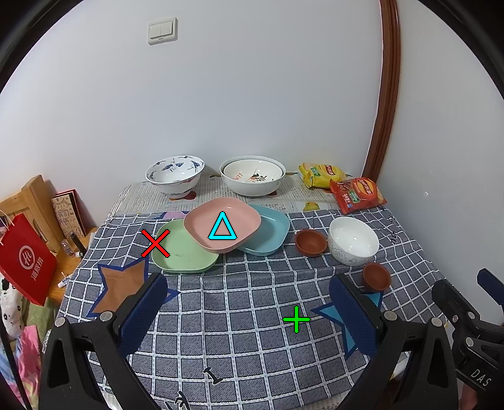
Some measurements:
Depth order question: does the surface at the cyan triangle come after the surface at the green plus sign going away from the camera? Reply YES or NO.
YES
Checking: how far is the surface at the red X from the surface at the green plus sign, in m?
0.313 m
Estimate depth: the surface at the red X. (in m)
0.376 m
